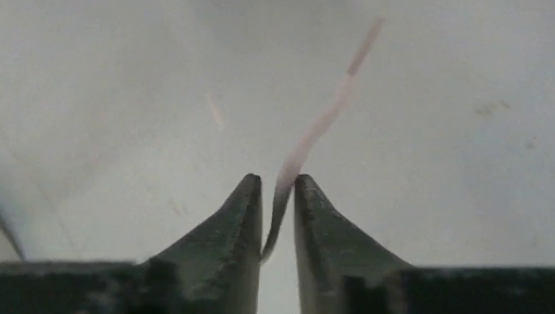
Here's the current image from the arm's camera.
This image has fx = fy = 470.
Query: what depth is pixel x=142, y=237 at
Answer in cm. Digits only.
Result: 24.8
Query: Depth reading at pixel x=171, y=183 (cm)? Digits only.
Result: 24.0
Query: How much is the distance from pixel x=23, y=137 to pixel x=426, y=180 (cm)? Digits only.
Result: 21.7
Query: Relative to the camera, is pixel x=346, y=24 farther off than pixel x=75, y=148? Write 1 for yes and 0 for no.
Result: 0
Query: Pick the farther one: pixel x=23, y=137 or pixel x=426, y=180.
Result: pixel x=23, y=137
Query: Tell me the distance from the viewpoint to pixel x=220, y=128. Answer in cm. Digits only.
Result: 22.8
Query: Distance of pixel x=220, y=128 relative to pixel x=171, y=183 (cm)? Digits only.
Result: 3.9
